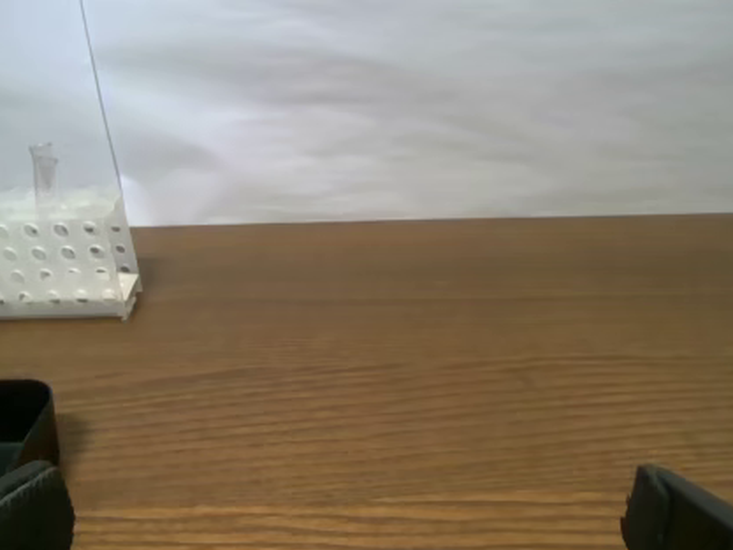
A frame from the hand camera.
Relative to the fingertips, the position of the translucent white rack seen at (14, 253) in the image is higher.
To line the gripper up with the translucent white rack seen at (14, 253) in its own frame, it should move 26.2 cm left and 9.0 cm down.
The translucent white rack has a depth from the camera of 44.3 cm.
